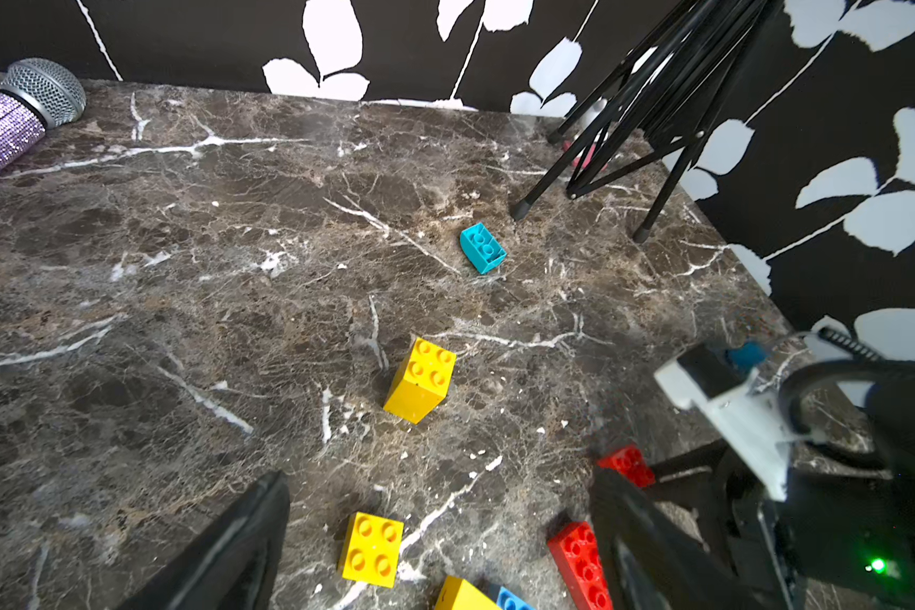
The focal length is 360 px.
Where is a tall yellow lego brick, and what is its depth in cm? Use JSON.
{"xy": [370, 555], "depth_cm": 21.7}
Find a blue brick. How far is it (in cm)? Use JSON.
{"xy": [480, 246], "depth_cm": 40.3}
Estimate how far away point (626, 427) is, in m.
0.364
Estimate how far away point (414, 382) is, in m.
0.241
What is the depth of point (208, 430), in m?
0.256
